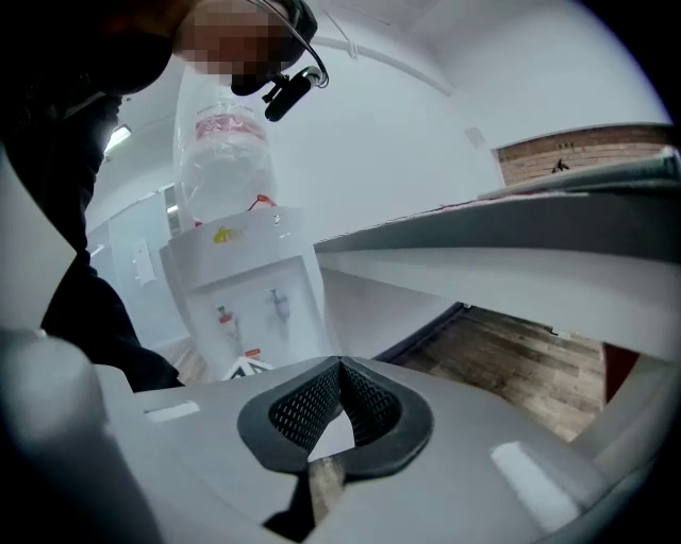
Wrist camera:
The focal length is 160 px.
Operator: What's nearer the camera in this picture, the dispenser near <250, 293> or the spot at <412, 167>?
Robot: The dispenser near <250, 293>.
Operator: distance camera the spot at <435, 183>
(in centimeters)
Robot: 85.8 cm.
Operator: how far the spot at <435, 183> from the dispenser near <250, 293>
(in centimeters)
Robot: 113.9 cm.
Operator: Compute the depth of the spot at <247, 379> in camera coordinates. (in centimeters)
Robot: 7.0 cm.
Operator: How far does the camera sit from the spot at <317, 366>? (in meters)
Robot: 0.094 m.
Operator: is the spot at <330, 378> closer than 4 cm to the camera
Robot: No.
